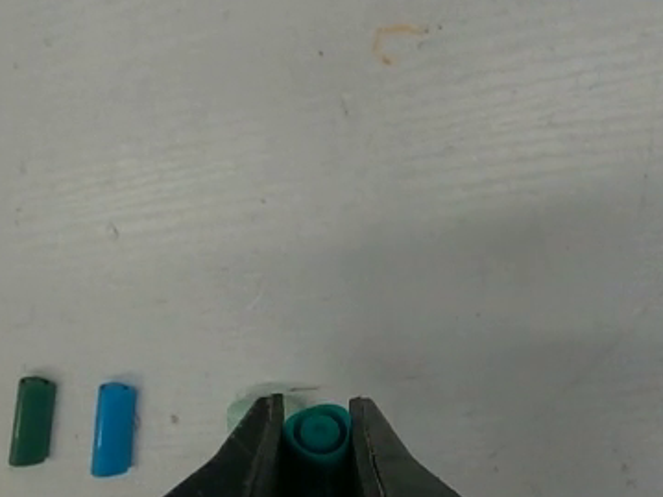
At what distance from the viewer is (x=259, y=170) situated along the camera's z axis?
22.6cm

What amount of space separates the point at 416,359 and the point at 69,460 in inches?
5.21

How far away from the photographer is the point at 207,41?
0.228 m

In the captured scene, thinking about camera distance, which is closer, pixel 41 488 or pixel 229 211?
pixel 229 211

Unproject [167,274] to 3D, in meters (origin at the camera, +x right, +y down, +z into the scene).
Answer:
(-0.054, 0.009, 0.238)

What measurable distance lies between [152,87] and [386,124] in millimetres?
77

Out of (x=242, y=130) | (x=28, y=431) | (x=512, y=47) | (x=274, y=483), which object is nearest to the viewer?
(x=274, y=483)

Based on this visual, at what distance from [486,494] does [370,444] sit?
11.9 centimetres

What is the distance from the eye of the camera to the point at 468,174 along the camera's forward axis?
209mm

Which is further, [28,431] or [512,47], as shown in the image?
[28,431]

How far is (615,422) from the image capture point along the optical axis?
20.2 centimetres

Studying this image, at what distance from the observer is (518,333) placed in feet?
0.683

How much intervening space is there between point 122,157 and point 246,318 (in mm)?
67

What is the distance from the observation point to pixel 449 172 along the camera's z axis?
210mm

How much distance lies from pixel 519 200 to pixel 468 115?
0.028 meters

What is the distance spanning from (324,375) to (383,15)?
10.8 centimetres

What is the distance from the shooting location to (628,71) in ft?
0.642

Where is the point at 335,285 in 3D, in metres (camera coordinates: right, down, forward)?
(0.001, 0.011, 0.222)

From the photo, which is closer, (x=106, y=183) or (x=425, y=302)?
(x=425, y=302)

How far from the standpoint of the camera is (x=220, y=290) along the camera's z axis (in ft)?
0.763

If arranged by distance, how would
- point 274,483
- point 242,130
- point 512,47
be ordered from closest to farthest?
point 274,483 < point 512,47 < point 242,130

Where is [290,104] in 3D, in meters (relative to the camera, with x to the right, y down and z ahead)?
(-0.012, -0.043, 0.222)

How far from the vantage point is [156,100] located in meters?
0.234
